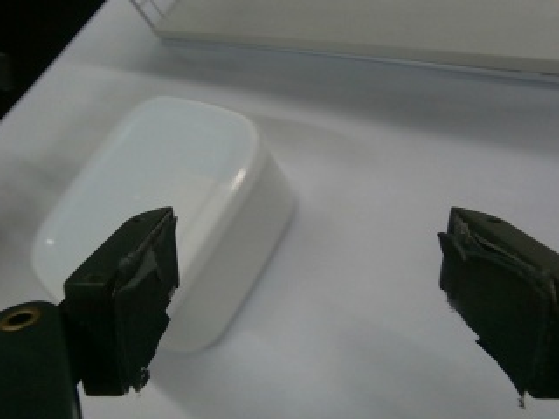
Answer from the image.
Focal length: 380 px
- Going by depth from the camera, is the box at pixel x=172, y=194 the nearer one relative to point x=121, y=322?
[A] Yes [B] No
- B
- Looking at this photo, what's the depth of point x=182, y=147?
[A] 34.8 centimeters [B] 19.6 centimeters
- B
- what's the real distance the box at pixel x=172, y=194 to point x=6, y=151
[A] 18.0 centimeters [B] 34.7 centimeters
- B
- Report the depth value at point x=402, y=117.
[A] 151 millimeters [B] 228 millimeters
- B
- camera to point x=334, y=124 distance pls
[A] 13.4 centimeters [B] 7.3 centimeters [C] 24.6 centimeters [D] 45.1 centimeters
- C
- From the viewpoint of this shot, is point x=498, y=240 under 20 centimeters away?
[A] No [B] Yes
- B
